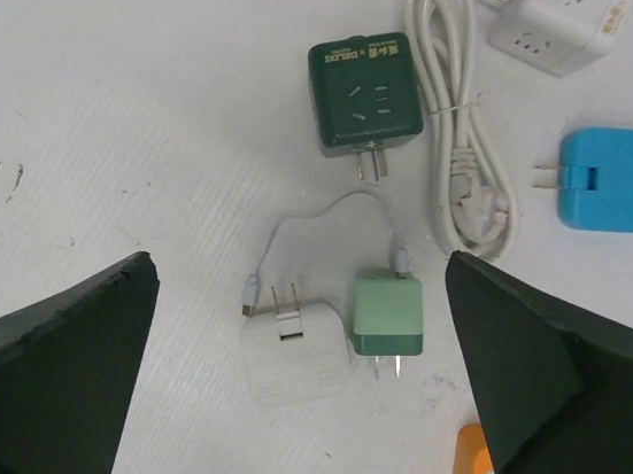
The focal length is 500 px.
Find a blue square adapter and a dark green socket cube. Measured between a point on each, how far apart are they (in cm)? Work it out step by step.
Blue square adapter: pixel (609, 155), depth: about 30.2 cm
Dark green socket cube: pixel (362, 69), depth: about 26.3 cm
Offset in the image plane: about 16.1 cm
Depth offset = 30.2 - 26.3 = 3.9 cm
Distance = sqrt(offset in the image plane^2 + depth offset^2) = sqrt(16.1^2 + 3.9^2) = 16.6 cm
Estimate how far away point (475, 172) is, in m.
0.29
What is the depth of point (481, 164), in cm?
29.4
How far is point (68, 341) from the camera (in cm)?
9.4
